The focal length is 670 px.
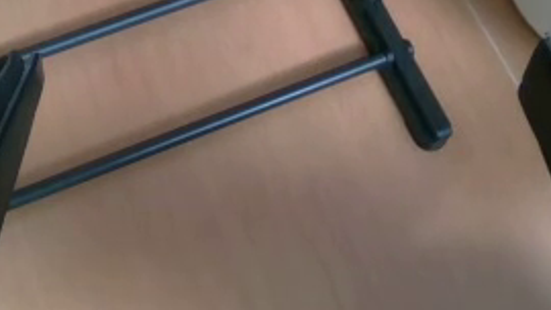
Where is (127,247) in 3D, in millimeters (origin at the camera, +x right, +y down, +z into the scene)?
(-165, 100, 735)

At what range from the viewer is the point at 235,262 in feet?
2.442

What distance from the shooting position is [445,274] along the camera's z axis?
0.766m

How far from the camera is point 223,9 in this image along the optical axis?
2.716 ft

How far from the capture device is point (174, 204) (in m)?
0.754

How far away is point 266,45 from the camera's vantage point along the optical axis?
2.687 feet

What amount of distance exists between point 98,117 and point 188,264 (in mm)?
200

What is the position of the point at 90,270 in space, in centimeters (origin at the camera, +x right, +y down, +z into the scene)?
(-20.3, 12.4, 72.5)

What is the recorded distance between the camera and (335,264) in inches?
29.75

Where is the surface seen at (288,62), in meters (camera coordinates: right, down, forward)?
(0.013, -0.116, 0.817)

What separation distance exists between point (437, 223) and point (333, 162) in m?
0.135

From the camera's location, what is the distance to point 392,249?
76.7 centimetres

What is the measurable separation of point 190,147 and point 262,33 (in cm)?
17.2

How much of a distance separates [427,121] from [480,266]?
17.1cm

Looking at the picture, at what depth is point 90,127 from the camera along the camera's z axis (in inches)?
30.17

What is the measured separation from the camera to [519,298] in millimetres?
767

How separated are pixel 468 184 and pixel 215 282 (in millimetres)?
313

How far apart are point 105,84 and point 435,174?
403 mm
